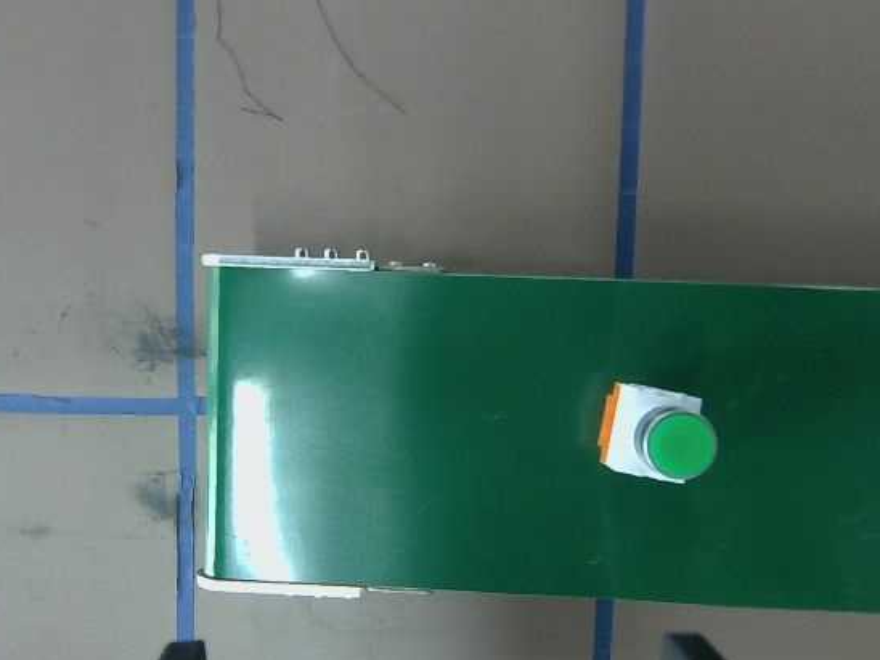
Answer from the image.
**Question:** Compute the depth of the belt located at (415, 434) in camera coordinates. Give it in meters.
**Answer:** Approx. 0.351 meters

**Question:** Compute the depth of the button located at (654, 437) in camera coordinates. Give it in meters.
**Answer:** Approx. 0.301 meters

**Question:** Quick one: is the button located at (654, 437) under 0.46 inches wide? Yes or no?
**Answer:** No

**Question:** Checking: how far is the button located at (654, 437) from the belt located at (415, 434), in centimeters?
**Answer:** Approx. 10.7 centimeters

